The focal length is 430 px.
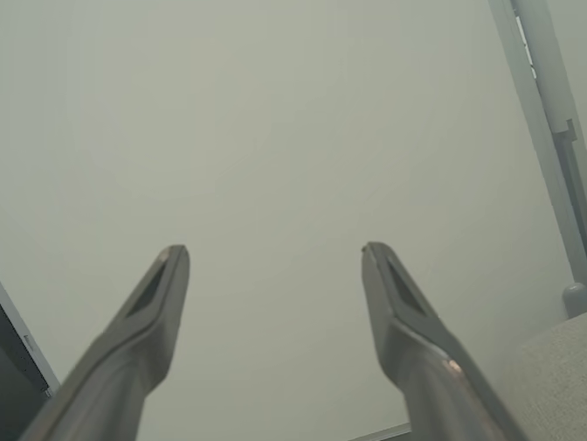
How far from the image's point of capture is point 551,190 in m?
0.68

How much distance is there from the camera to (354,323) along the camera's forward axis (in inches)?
29.75

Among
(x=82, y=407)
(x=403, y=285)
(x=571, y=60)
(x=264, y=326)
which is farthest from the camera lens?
(x=264, y=326)

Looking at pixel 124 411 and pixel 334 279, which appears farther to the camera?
pixel 334 279

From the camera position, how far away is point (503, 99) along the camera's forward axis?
648 mm

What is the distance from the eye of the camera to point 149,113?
66.3 centimetres

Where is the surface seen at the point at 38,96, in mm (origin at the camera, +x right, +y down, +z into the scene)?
(-411, -199, 658)

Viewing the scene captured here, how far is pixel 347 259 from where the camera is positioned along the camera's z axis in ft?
2.38

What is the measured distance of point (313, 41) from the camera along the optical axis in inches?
24.76

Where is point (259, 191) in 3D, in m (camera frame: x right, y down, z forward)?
(-0.054, -0.048, 0.697)

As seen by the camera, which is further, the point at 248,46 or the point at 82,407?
the point at 248,46

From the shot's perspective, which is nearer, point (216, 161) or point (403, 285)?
point (403, 285)

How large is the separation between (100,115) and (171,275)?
665 millimetres

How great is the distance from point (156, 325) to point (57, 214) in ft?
2.43

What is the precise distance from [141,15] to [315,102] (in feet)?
0.98

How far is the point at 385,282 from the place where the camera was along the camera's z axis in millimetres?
94

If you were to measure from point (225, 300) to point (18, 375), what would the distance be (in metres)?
1.19

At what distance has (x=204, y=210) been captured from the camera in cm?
70.8

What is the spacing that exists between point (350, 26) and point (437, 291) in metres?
0.44

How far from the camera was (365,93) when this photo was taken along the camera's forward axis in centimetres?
65.0

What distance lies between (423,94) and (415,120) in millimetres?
40

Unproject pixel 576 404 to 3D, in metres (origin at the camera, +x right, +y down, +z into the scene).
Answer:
(0.236, 0.153, 0.382)

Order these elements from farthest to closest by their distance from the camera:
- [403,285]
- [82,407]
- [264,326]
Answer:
[264,326]
[403,285]
[82,407]
